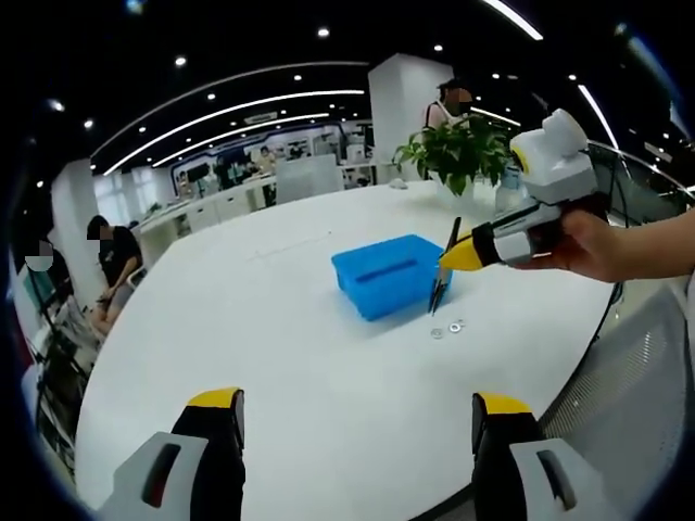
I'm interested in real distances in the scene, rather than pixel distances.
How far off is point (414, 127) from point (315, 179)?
5.317ft

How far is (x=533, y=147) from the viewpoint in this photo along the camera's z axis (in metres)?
0.123

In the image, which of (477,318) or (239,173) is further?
(239,173)

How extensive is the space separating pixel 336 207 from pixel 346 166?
2.037 metres

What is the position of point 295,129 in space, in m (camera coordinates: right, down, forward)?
(-1.402, -3.312, 4.168)

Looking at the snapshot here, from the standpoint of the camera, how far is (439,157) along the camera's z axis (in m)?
0.621

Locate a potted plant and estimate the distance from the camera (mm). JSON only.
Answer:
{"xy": [462, 151], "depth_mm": 563}

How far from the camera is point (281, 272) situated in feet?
1.503

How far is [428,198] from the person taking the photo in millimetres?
865

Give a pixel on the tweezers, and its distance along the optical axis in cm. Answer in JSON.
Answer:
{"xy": [441, 283], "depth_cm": 24.5}

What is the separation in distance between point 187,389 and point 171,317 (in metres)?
0.222

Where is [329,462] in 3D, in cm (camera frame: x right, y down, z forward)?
(-2.7, 16.7, 15.8)

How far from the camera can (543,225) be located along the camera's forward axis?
0.477 ft

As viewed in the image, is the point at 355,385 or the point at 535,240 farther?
the point at 355,385

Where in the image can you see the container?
(391, 274)

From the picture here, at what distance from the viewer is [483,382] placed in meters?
0.208

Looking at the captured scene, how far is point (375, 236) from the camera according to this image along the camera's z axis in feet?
1.861

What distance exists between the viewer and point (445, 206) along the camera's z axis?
75.0 centimetres

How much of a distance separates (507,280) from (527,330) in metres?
0.128

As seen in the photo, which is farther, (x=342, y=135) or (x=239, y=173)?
(x=342, y=135)
